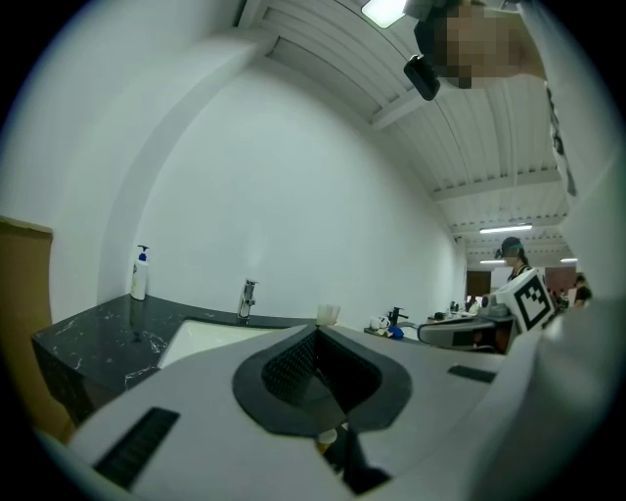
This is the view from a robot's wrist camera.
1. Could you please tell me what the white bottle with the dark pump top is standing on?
The black marbled countertop
2. Seen from the camera, which is farther off, pixel [297, 245] or the faucet at [246, 297]? Return JSON.
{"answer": "pixel [297, 245]"}
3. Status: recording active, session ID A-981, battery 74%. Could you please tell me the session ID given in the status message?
The session ID is A-981.
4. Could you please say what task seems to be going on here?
Someone seems to be using a hand-held gripper around a sink counter, though the exact task is unclear.
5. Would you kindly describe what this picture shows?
A fisheye view from a gripper shows a black marbled counter with a sink, a faucet and a white pump bottle against a white wall, with people in the room to the right.
6. please estimate depth for pixel [265, 277]
In m, please. Round it. Return JSON.
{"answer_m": 0.71}
